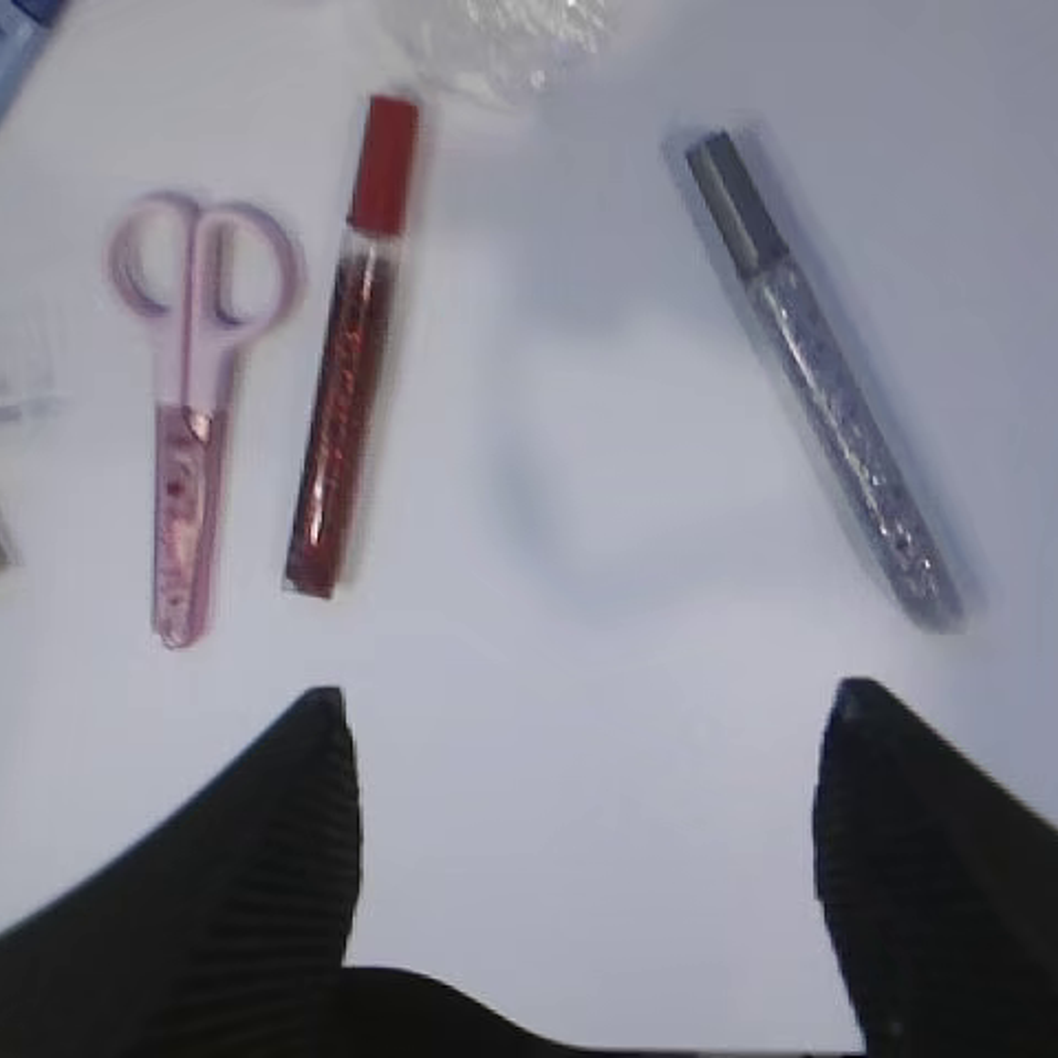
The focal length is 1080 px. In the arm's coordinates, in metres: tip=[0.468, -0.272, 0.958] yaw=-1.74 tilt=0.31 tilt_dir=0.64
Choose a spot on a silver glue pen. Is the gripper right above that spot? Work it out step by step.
Silver glue pen: at (785, 307)
Going straight down, the gripper lands at: (712, 454)
Gap right in the picture ≈ 0.018 m
Gap up in the picture ≈ 0.038 m
Picture right, in the arm's axes = (cos(yaw), sin(yaw)) = (cos(-1.74), sin(-1.74)) = (-0.168, -0.986)
Picture up, in the arm's axes = (-sin(yaw), cos(yaw)) = (0.986, -0.168)
Move = gap right · picture right + gap up · picture up = 0.018 · (-0.168, -0.986) + 0.038 · (0.986, -0.168) = (0.034, -0.024) m
Goal = tip + move = (0.468, -0.272) + (0.034, -0.024) = (0.502, -0.296) m
Distance to move = √(0.034² + (-0.024)²) = 0.042 m
Lined up (within 0.02 m)? 0.042 ≥ 0.02, so no
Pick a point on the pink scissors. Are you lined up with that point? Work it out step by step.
Pink scissors: at (197, 336)
Going straight down, the gripper lands at: (712, 454)
Gap right in the picture ≈ -0.139 m
Gap up in the picture ≈ 0.028 m
Picture right, in the arm's axes = (cos(yaw), sin(yaw)) = (cos(-1.74), sin(-1.74)) = (-0.168, -0.986)
Picture up, in the arm's axes = (-sin(yaw), cos(yaw)) = (0.986, -0.168)
Move = gap right · picture right + gap up · picture up = -0.139 · (-0.168, -0.986) + 0.028 · (0.986, -0.168) = (0.051, 0.132) m
Goal = tip + move = (0.468, -0.272) + (0.051, 0.132) = (0.519, -0.140) m
Distance to move = √(0.051² + 0.132²) = 0.142 m
Lined up (within 0.02 m)? 0.142 ≥ 0.02, so no
